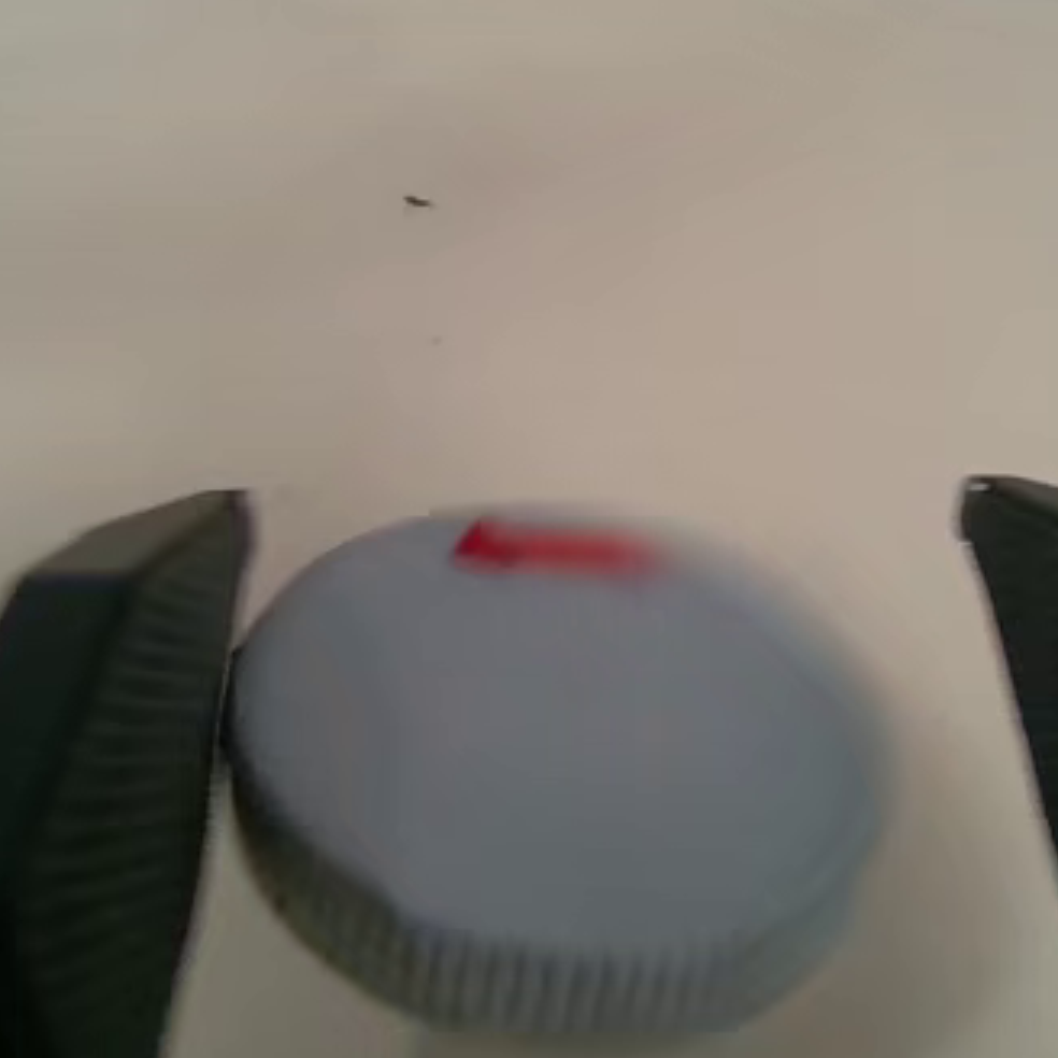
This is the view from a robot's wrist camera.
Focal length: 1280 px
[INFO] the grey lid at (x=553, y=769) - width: 4.4cm
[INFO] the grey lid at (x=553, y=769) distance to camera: 8.4cm
